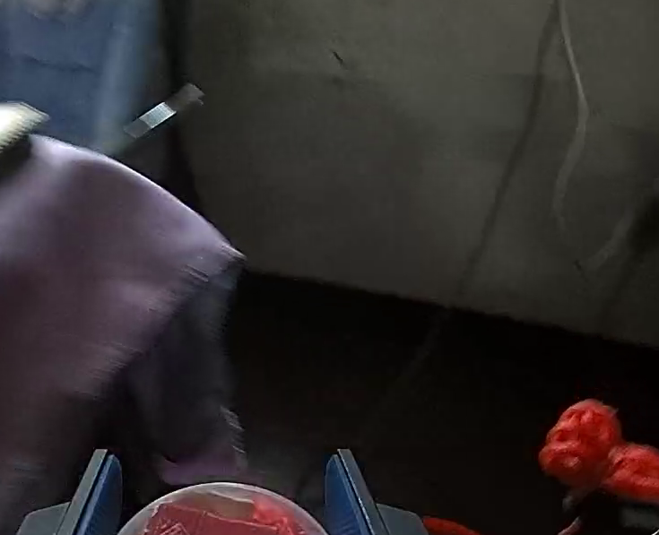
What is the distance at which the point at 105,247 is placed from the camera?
198 millimetres

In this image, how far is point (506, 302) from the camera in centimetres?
108.4

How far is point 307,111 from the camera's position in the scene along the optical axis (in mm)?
936

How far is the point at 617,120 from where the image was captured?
82.0 centimetres

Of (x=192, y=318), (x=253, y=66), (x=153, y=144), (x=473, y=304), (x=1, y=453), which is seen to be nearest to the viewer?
(x=1, y=453)

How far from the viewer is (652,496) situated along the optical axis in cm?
15.3

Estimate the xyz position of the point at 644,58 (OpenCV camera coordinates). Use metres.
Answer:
(0.524, -0.344, 0.746)

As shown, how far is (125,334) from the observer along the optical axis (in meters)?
0.196

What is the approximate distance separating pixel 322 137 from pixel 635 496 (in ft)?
2.852

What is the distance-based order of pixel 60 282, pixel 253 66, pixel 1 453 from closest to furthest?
pixel 1 453
pixel 60 282
pixel 253 66

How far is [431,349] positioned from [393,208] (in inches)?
13.64

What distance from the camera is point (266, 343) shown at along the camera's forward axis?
1.166 meters

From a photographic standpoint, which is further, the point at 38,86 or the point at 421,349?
the point at 421,349

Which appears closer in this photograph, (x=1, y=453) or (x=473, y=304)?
(x=1, y=453)

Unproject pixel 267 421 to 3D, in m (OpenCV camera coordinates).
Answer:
(-0.113, 0.290, 1.008)

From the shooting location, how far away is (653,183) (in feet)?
2.838

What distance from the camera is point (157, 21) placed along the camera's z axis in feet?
2.004

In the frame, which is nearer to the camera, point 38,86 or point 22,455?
point 22,455

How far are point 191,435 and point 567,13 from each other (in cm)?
80.2

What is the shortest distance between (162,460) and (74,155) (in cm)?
24.5

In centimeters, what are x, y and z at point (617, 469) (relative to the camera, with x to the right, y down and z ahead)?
(10.5, 6.6, 16.7)

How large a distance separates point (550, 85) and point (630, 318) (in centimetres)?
52.1

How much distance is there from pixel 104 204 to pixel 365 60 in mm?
747
